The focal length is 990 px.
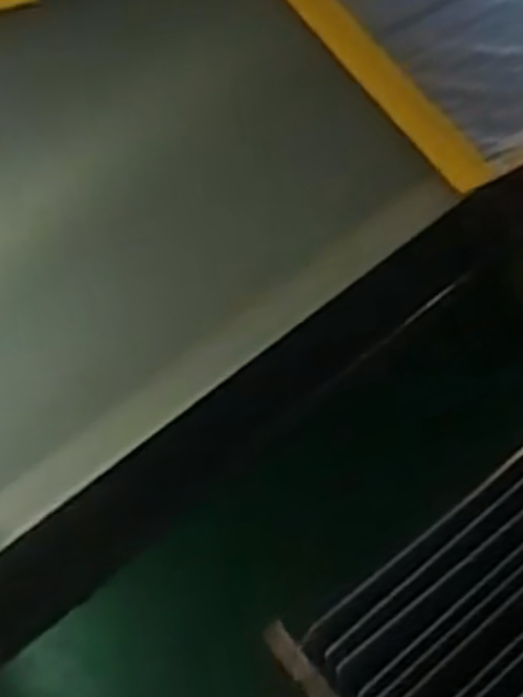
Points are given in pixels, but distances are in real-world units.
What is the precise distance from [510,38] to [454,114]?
0.08 meters

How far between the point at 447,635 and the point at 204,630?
75.6 centimetres

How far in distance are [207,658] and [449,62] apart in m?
0.85

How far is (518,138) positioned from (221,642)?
2.738 ft

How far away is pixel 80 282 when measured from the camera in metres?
0.77

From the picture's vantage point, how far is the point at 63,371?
0.71m

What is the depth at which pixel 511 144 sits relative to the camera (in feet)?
2.31

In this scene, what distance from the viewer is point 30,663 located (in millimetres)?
1318

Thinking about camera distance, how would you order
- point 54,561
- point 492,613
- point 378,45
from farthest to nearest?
1. point 378,45
2. point 54,561
3. point 492,613

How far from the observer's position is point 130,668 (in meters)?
1.30

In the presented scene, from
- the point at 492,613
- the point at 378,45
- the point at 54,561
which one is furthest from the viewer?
the point at 378,45

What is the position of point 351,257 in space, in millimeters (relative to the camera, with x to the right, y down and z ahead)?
(62, -62, 679)

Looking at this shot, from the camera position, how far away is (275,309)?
0.66 m

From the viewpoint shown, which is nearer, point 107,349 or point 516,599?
point 516,599

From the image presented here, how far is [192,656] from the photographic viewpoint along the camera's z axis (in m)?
1.29

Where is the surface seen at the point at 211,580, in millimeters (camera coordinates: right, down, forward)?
(-67, 315, 1342)

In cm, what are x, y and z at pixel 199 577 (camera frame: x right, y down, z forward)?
(-8.4, 31.1, 134.8)

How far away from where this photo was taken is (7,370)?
28.74 inches

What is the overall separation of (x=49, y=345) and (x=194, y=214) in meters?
0.15

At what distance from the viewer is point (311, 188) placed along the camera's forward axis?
74.7 centimetres

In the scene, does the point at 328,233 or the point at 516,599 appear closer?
the point at 516,599

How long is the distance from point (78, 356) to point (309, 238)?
18.4 centimetres
